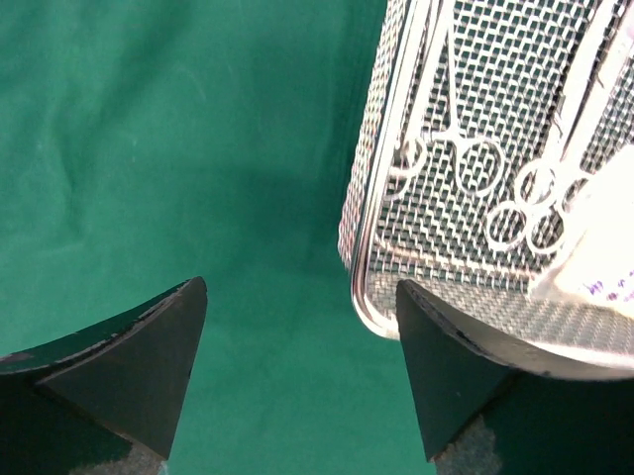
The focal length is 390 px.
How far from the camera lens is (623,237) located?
214 mm

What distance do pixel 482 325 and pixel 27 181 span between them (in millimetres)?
220

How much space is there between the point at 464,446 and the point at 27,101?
0.748 feet

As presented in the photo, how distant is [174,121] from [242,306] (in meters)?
0.109

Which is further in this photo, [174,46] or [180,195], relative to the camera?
[180,195]

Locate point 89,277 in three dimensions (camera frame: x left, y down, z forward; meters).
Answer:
(0.126, 0.020, 0.216)

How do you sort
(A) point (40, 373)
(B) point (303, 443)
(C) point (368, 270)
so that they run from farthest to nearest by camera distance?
(B) point (303, 443) → (C) point (368, 270) → (A) point (40, 373)

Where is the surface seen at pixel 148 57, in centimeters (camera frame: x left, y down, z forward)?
(8.0, -8.8, 18.4)

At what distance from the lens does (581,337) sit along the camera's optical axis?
7.54 inches

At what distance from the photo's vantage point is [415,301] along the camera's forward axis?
12.4cm

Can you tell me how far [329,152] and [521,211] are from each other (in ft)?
0.376

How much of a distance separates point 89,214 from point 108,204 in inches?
0.46

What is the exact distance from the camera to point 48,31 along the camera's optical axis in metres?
0.176

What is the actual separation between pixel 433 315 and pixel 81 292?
0.199 meters

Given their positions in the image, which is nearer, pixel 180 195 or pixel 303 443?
pixel 180 195

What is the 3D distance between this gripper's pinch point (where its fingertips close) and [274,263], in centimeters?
7.7

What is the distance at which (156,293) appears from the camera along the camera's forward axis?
223 millimetres

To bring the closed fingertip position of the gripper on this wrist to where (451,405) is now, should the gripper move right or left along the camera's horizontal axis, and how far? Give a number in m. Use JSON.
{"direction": "right", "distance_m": 0.037}

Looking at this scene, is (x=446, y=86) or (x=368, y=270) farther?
(x=446, y=86)

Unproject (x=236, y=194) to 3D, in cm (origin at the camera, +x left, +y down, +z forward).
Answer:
(4.2, -2.6, 20.9)

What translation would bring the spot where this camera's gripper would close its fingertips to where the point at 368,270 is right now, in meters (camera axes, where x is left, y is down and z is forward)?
(-0.026, -0.006, 0.003)

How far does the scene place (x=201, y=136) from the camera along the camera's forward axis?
198 millimetres

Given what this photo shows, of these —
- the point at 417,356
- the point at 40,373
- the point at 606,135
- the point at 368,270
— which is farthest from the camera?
the point at 606,135

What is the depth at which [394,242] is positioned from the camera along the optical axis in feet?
0.723

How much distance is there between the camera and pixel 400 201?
0.698 ft

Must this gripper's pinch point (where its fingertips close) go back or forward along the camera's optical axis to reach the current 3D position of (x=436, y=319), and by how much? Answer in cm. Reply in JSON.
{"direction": "back", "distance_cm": 4.7}

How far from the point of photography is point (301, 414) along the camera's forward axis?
26.1cm
